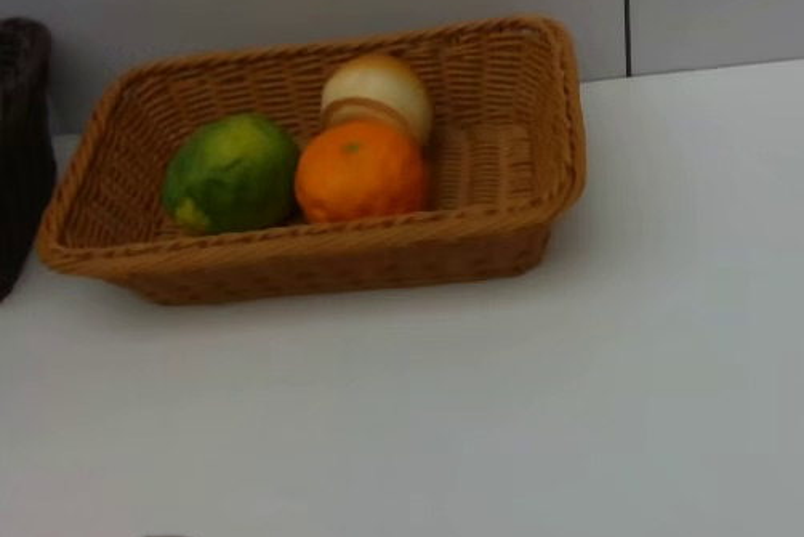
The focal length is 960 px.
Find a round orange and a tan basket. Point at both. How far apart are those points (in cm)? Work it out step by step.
Round orange: pixel (361, 169), depth ≈ 53.0 cm
Tan basket: pixel (506, 145), depth ≈ 63.0 cm
Gap in the image plane ≈ 8.6 cm
Depth gap = 63.0 - 53.0 = 10.0 cm
Total distance = √(gap in the image plane² + depth gap²) = √(8.6² + 10.0²) = 13.2 cm
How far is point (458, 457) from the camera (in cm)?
46.5
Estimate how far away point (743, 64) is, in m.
0.68
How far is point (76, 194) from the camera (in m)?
0.55
